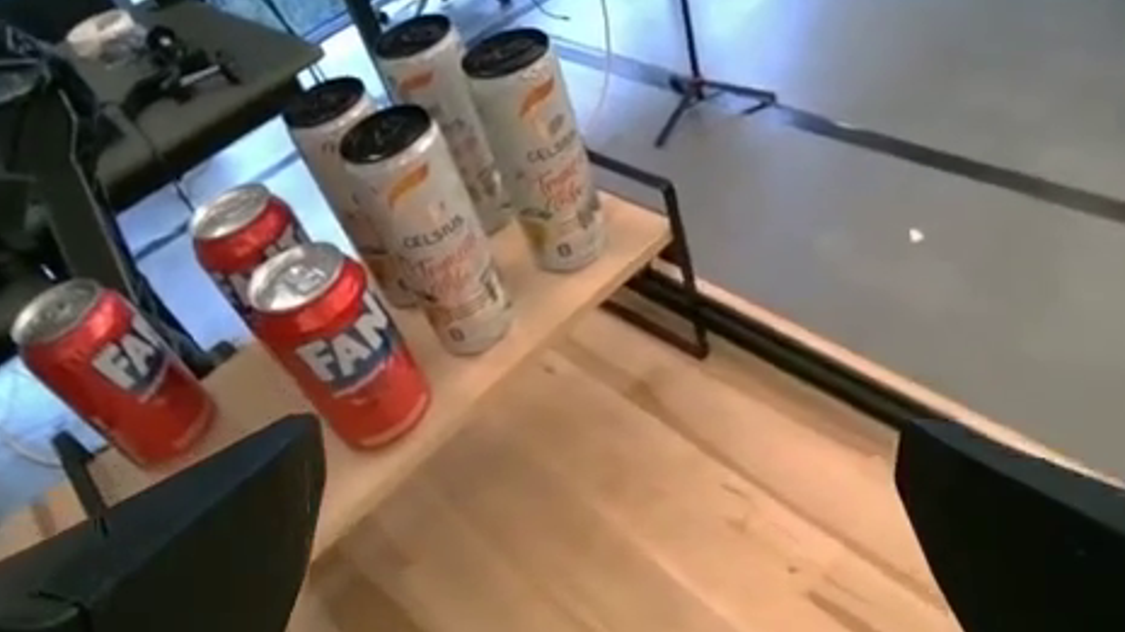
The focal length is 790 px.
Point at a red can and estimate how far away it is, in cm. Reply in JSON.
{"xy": [97, 357], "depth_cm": 45.3}
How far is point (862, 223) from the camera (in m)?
1.961
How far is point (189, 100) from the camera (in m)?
0.984
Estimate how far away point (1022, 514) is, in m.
0.084
